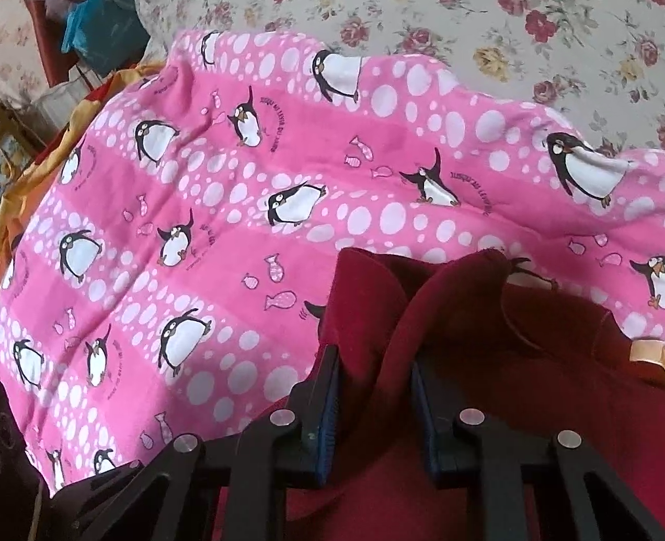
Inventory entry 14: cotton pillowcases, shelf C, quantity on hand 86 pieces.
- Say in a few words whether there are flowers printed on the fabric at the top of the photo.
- Yes, there are flowers.
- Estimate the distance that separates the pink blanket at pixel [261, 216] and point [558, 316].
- roughly 24.0 centimetres
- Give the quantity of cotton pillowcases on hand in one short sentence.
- There are 86 pieces on hand.
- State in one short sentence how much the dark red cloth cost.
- I can't tell the price of the dark red cloth from the photo.
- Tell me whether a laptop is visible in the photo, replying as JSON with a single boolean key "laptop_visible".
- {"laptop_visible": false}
